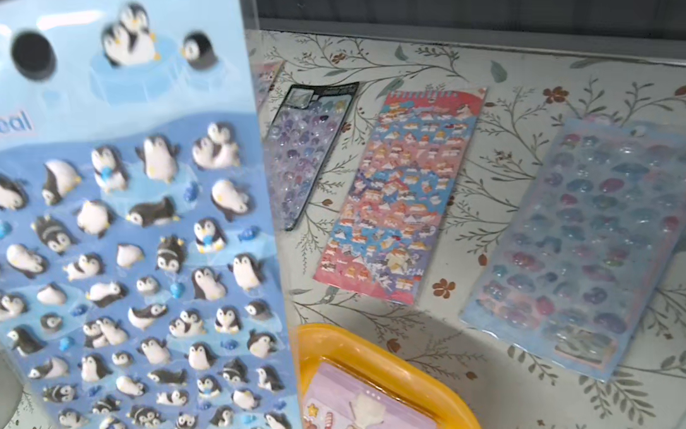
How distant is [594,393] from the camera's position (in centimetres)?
32.1

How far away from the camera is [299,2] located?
65.1 centimetres

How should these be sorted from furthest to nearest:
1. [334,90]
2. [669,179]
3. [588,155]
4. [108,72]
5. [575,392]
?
[334,90] > [588,155] > [669,179] > [575,392] > [108,72]

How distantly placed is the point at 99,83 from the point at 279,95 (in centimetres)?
50.7

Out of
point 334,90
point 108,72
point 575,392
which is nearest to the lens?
point 108,72

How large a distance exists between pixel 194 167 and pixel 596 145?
395 millimetres

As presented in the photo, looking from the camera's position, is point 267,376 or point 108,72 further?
point 267,376

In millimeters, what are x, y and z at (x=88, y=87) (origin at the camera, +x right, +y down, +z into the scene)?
(-54, -26, 83)

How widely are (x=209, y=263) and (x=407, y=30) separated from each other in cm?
51.4

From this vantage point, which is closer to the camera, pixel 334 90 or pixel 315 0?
pixel 334 90

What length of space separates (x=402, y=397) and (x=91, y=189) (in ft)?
0.92

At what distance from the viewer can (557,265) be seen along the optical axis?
0.37m

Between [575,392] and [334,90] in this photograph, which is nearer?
[575,392]

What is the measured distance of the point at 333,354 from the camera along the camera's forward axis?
0.33 m

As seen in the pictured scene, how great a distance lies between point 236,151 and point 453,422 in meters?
0.26

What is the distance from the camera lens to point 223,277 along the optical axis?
0.363 feet

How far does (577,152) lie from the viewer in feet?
1.37

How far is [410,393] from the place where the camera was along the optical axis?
310 millimetres

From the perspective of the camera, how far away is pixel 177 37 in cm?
8.5

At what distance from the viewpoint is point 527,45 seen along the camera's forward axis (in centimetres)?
49.1

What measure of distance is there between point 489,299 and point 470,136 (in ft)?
0.51

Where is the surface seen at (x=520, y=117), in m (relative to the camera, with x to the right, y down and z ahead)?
(0.149, -0.077, 0.451)

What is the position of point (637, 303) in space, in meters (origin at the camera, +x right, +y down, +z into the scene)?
(0.188, 0.059, 0.341)
